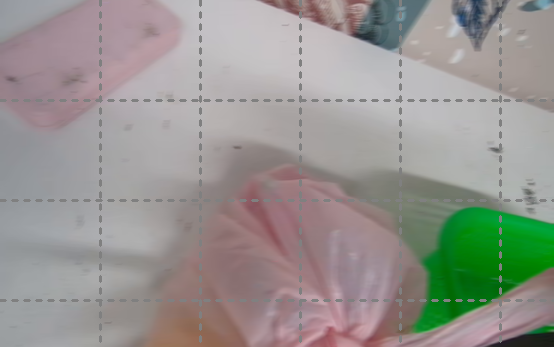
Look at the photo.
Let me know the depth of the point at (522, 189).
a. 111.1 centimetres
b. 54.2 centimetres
b

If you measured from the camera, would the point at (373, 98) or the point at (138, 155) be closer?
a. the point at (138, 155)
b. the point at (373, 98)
a

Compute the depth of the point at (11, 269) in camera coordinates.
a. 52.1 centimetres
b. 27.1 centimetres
b

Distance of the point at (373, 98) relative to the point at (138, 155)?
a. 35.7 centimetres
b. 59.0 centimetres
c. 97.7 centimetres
a

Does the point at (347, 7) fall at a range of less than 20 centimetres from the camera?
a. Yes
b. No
b

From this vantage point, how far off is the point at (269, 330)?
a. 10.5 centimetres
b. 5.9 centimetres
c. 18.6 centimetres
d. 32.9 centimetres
c

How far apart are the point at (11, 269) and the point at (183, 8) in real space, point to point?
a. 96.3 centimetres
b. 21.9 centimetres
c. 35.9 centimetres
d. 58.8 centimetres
c

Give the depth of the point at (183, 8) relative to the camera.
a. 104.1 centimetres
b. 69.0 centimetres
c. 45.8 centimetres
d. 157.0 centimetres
c

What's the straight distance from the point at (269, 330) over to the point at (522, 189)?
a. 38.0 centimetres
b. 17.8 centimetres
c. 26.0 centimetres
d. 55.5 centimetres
d

